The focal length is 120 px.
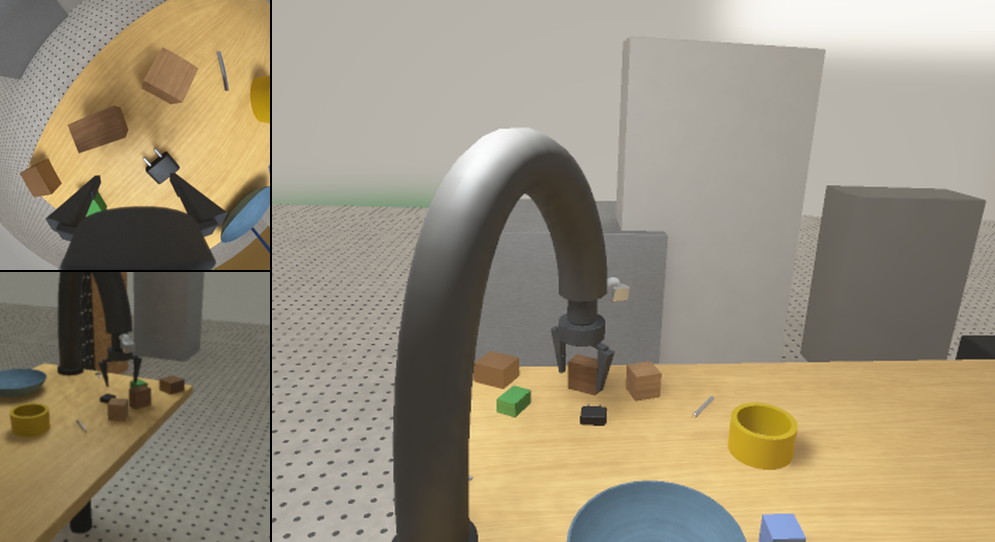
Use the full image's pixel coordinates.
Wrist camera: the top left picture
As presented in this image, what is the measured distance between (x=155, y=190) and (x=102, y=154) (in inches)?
3.97

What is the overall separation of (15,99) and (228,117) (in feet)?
4.84

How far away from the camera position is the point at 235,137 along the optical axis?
167 mm

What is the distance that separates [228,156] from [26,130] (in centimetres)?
132.0

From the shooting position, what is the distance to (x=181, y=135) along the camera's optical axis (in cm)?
16.7

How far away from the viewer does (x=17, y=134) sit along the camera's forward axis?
83.9 centimetres

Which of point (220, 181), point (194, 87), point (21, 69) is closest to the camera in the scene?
point (194, 87)

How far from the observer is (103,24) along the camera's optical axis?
2.209 ft

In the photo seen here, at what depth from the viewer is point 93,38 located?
70.0 centimetres

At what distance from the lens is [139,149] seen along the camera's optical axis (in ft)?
0.56

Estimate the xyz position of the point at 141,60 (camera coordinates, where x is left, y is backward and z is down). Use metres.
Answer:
(-0.009, -0.148, -0.101)

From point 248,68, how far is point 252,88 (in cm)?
4.2

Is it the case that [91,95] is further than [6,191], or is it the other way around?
[6,191]

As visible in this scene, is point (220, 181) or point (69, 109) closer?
point (69, 109)

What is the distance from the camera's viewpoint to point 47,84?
2.502 feet

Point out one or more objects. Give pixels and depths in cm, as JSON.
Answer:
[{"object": "plug", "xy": [161, 166], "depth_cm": 15.9}, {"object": "block", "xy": [99, 129], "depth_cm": 11.5}, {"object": "bowl", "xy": [246, 214], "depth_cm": 20.4}, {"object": "cube", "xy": [170, 77], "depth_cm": 11.1}]

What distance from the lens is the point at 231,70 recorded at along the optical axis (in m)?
0.15

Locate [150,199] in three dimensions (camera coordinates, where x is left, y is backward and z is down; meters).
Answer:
(-0.027, -0.188, 0.108)
